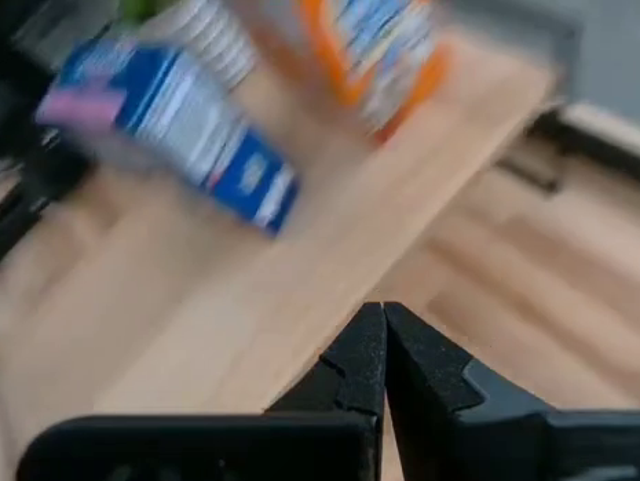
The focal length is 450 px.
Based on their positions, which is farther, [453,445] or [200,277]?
[200,277]

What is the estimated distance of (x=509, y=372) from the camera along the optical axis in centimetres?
32.6

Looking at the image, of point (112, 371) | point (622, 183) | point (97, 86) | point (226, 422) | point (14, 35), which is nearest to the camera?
point (226, 422)

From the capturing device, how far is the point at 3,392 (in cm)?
54.4

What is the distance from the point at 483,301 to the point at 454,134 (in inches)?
6.21

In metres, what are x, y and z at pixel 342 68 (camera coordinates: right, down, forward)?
(0.011, -0.084, 0.218)

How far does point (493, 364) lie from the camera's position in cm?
33.3

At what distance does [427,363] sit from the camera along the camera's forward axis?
0.072 m

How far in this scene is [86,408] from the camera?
28.6 centimetres

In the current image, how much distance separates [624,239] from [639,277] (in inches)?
1.25

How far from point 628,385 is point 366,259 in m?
0.209

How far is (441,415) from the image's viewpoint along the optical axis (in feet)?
0.202

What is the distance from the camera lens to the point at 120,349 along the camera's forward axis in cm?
29.3

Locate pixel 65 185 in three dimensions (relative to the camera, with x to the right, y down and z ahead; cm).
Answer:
(-35.6, -7.7, 64.2)

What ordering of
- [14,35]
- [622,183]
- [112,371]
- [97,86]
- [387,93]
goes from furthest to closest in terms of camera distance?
[14,35], [622,183], [112,371], [387,93], [97,86]

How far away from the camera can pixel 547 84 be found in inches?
9.62

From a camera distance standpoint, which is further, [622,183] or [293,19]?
[622,183]

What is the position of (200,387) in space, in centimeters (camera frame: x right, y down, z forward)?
(-6.8, 8.4, 25.7)

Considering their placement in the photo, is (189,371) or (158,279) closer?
(189,371)

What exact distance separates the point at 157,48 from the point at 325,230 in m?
0.126

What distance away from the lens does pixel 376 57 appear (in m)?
0.227

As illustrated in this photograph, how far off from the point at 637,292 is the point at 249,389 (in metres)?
0.279

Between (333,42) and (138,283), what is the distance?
206 mm
